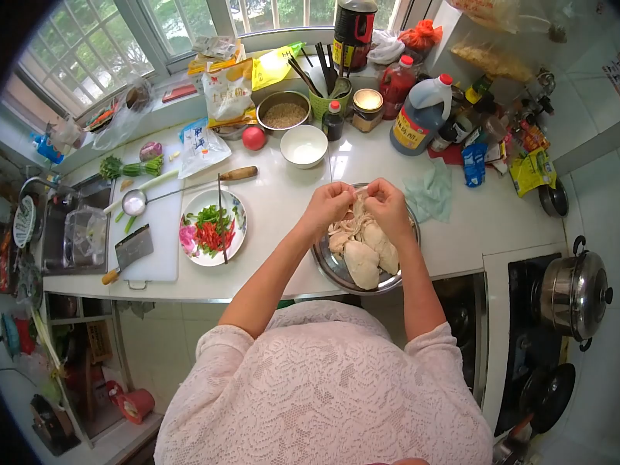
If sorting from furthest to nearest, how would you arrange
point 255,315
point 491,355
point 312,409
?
point 491,355 → point 255,315 → point 312,409

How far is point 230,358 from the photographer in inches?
10.61

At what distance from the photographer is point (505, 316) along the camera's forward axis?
552 mm

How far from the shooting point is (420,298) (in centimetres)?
35.5

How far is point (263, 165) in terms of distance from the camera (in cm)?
66.6

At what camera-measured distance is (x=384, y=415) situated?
184 millimetres

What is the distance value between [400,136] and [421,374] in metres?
0.588

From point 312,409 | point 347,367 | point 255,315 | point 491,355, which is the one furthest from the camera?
point 491,355

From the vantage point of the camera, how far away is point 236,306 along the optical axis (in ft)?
1.158

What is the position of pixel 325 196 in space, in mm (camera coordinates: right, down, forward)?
(26, -60, 397)

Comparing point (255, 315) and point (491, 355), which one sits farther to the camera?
point (491, 355)

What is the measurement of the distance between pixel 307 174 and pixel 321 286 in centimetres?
30.2

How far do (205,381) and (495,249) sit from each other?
2.677 ft

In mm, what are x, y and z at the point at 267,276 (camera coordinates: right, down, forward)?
(-67, 69, 366)

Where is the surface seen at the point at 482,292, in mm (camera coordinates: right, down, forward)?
(532, 181, 582)

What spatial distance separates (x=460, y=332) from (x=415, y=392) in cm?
121.0

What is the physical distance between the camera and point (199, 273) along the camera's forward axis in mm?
604

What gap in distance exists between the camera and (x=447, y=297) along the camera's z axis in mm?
1122

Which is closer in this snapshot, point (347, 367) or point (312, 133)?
point (347, 367)

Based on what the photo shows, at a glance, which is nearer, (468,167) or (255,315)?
(255,315)

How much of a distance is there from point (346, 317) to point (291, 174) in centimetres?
40.5

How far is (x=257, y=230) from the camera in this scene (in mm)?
617

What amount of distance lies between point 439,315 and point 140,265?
810mm
